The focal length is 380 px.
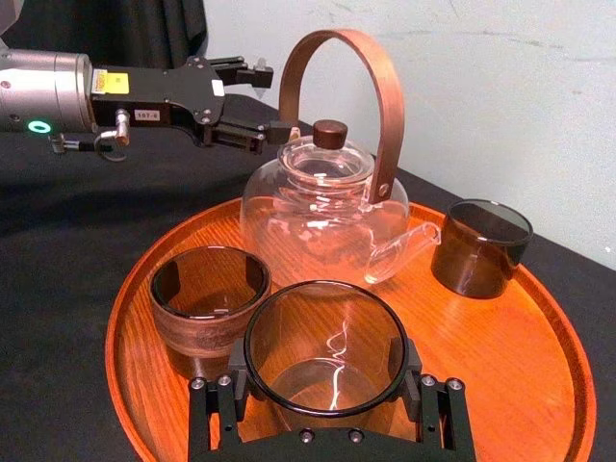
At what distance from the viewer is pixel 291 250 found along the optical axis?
0.278m

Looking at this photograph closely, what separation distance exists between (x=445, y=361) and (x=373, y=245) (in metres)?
0.094

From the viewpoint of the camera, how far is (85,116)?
0.277 metres

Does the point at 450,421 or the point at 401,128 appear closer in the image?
the point at 450,421

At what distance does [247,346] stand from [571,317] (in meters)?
0.284

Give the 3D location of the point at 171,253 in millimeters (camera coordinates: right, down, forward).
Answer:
(-124, 15, 338)

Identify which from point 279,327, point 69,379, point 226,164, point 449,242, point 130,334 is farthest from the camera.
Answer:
point 226,164

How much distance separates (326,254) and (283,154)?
0.087 meters

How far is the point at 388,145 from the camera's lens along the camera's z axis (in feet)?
0.792

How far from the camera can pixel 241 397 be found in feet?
0.497

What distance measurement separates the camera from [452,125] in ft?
1.560

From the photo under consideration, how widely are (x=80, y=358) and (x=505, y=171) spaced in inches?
17.85

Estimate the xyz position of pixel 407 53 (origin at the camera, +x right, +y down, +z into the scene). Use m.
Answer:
(0.128, -0.241, 0.494)

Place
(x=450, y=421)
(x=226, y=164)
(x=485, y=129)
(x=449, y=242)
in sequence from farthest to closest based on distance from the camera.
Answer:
(x=226, y=164) > (x=485, y=129) > (x=449, y=242) > (x=450, y=421)

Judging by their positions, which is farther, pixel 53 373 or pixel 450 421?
pixel 53 373

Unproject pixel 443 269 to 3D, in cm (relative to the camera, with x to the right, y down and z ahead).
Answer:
(11.4, 2.8, 32.5)

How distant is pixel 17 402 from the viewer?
0.723ft

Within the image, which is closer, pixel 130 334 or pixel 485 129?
pixel 130 334

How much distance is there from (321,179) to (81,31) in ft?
2.914

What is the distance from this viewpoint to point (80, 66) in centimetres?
27.1

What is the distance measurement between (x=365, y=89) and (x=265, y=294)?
1.465 ft

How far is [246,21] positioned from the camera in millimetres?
755

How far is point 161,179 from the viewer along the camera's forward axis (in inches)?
18.28
